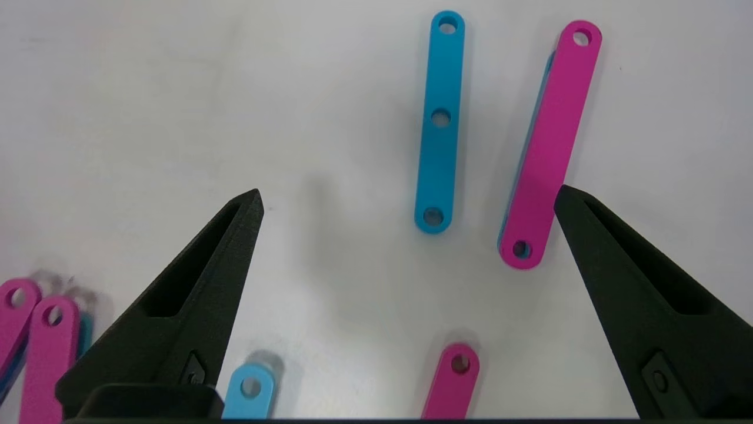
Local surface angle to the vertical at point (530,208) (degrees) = 89 deg
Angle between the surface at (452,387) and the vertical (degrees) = 88 deg
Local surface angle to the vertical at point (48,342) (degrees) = 87 deg
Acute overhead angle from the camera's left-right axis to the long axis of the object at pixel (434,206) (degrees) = 84 deg
